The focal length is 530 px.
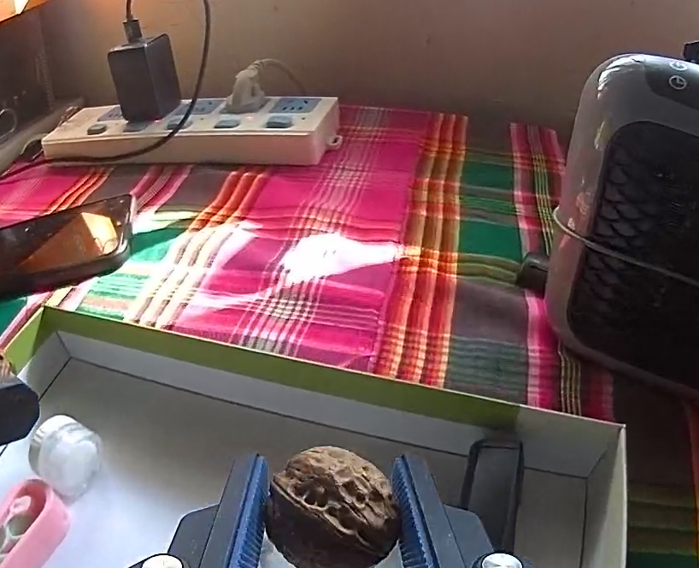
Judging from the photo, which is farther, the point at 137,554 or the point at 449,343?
the point at 449,343

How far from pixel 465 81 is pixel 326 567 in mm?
433

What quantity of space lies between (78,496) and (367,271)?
174 mm

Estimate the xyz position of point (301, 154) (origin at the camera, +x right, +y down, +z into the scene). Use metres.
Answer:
(-0.033, -0.090, 0.357)

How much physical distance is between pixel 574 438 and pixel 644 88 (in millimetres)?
120

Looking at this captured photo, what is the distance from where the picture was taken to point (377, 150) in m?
0.382

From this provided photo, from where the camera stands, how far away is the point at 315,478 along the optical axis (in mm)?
103

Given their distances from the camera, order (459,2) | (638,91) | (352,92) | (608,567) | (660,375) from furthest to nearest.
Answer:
1. (352,92)
2. (459,2)
3. (660,375)
4. (638,91)
5. (608,567)

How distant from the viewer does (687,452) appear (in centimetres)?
18.0

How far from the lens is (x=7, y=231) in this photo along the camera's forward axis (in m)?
0.311

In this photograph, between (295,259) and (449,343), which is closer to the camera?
(449,343)

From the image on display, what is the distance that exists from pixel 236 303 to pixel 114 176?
20.2 centimetres

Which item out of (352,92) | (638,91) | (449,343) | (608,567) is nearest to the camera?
(608,567)

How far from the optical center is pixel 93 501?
172mm

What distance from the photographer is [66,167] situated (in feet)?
1.331

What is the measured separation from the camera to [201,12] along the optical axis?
1.535 ft

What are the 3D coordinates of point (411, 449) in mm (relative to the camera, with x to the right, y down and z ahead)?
(23, 61, 187)

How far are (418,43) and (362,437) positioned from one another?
1.213 ft

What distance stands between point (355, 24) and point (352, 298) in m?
0.306

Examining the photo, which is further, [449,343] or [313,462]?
[449,343]

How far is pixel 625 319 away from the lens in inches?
7.40

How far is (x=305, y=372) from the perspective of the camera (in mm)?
180

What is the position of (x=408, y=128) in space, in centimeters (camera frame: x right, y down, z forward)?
(4.8, -12.6, 41.1)
